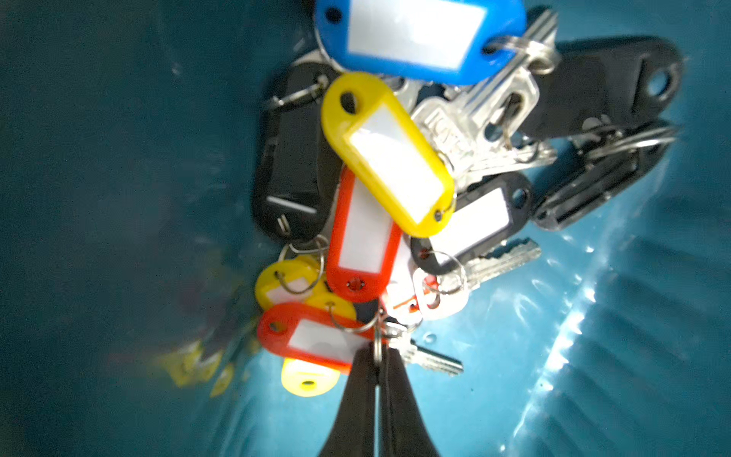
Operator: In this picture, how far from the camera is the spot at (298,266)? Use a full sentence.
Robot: The picture puts the spot at (298,266) at a depth of 83 millimeters.
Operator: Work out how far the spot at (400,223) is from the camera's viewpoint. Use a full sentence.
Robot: In this image, the depth of the spot at (400,223) is roughly 74 millimeters.
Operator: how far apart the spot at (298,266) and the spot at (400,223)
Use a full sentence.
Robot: Taking depth into account, the spot at (298,266) and the spot at (400,223) are 36 millimeters apart.
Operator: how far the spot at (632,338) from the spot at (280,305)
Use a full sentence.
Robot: The direct distance between the spot at (632,338) and the spot at (280,305) works out to 134 millimeters.
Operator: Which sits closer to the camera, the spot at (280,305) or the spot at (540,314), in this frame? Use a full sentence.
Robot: When the spot at (280,305) and the spot at (540,314) are compared by distance to the camera, the closer is the spot at (280,305).
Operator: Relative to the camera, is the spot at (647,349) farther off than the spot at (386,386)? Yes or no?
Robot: Yes
